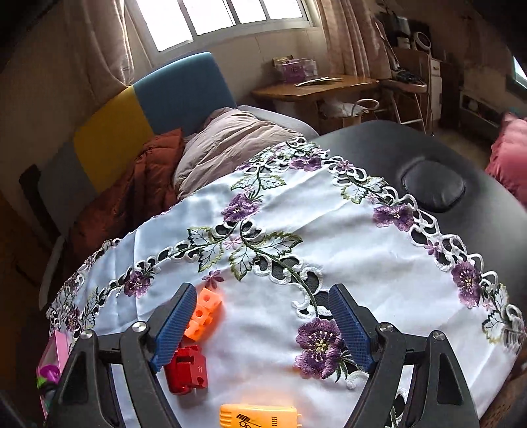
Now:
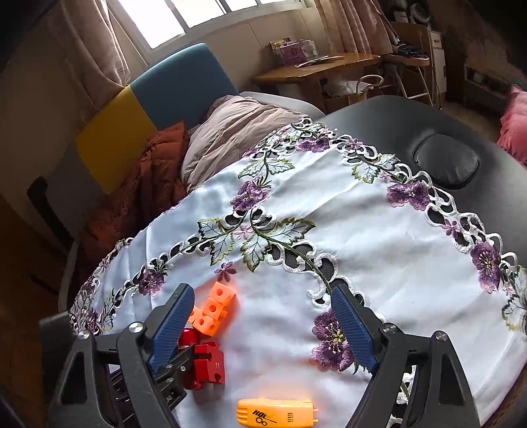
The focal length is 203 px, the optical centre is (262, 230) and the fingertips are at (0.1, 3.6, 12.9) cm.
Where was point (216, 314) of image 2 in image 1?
[202, 320]
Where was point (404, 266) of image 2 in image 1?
[387, 282]
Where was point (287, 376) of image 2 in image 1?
[271, 382]
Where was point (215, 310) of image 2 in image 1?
[201, 315]
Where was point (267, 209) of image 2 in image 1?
[257, 222]
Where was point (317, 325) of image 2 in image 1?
[300, 335]
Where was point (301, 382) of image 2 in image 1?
[284, 388]
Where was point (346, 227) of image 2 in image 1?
[332, 244]
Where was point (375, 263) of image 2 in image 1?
[359, 278]
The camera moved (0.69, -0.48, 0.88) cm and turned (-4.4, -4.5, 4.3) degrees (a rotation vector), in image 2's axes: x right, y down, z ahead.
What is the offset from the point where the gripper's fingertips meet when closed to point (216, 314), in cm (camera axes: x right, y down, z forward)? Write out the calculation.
Same point in image 1: (202, 320)
Lens distortion: too large to triangulate
Depth by eye ≈ 19.7 cm
Right of the camera ≈ -4.8 cm
Down from the camera ≈ 8.9 cm
Offset = (right, down, depth) - fingertips = (-4.8, 8.9, 19.7) - (0.1, 3.6, 12.9) = (-4.9, 5.3, 6.8) cm
Would closing now pinch that exact spot? no
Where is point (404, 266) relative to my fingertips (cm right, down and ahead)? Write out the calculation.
Same point in image 1: (387, 282)
Lens distortion: too large to triangulate
Depth by eye ≈ 16.2 cm
Right of the camera ≈ 14.0 cm
Down from the camera ≈ 3.5 cm
Offset = (right, down, depth) - fingertips = (14.0, 3.5, 16.2) - (0.1, 3.6, 12.9) = (13.9, -0.1, 3.3) cm
Would closing now pinch that exact spot? no
